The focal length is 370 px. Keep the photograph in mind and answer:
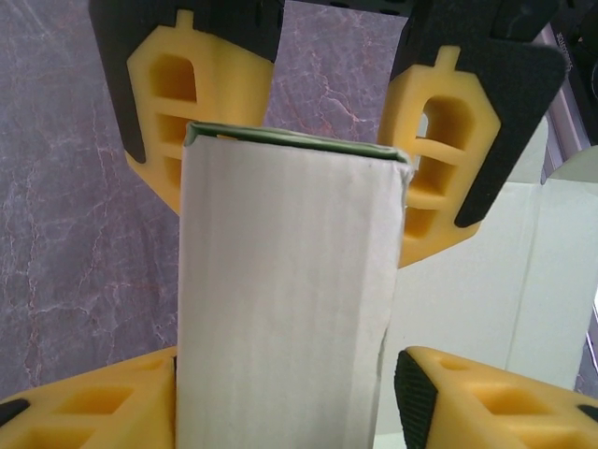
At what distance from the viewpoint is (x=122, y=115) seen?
85mm

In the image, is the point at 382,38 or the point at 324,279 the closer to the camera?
the point at 324,279

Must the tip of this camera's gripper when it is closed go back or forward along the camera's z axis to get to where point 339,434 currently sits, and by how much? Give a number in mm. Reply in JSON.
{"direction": "back", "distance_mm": 27}

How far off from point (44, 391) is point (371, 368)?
0.060m

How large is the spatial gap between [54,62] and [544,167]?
454mm

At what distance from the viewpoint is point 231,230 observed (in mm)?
64

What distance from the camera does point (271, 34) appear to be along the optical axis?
0.104m

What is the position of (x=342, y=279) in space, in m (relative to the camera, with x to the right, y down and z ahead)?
(0.008, 0.009, 0.063)

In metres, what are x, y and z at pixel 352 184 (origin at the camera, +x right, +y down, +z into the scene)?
(0.010, -0.007, 0.060)

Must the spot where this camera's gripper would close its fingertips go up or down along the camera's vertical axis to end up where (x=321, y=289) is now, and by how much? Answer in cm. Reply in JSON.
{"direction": "up", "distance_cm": 2.4}

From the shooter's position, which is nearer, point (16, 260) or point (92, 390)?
point (92, 390)

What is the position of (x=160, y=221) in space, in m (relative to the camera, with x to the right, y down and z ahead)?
(-0.105, -0.003, 0.286)

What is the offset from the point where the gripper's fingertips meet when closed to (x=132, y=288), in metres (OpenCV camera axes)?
(-0.119, 0.011, 0.172)

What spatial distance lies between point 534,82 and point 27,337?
316mm

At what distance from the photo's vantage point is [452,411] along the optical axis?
0.204ft

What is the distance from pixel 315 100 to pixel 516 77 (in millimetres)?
274

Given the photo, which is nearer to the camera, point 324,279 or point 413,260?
point 324,279

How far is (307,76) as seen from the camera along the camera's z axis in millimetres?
336

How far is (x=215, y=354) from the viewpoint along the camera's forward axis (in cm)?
6.8

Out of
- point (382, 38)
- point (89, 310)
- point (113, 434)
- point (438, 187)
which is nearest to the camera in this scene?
point (113, 434)

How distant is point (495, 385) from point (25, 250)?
325 mm

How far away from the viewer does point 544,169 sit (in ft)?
0.932

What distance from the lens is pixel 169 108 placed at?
0.267 feet

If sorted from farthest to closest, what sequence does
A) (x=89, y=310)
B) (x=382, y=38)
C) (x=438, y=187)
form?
(x=382, y=38)
(x=89, y=310)
(x=438, y=187)

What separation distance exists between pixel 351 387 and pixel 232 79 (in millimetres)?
67

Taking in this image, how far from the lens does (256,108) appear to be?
0.103m

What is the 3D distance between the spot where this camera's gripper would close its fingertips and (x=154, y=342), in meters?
0.190
